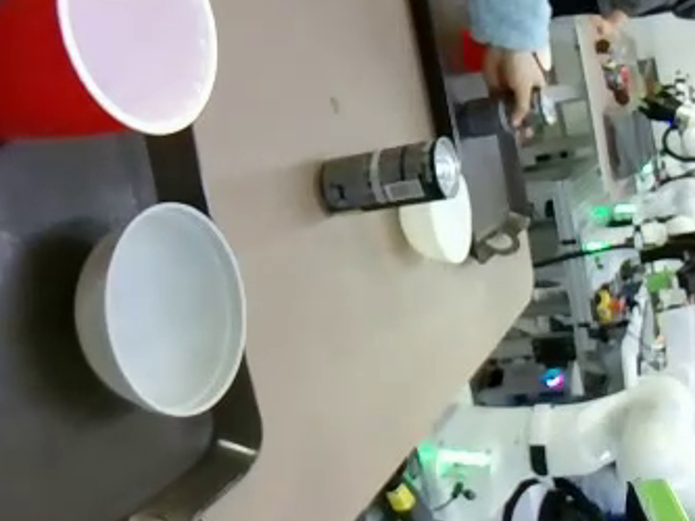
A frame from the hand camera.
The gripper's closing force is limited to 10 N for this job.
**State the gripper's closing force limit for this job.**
10 N

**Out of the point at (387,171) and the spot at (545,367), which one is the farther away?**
That's the spot at (545,367).

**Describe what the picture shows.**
A sideways view of a tabletop with dark trays, pale bowls, a dark can and a red container, with a person's hand and white robot arms in a cluttered lab behind.

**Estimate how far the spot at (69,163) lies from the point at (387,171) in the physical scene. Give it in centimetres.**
That's roughly 27.2 cm.

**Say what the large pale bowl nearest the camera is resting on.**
a dark tray

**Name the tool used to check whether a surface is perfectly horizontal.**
a spirit level

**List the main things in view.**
bowls, trays, a dark can, a red container, a hand, robot arms

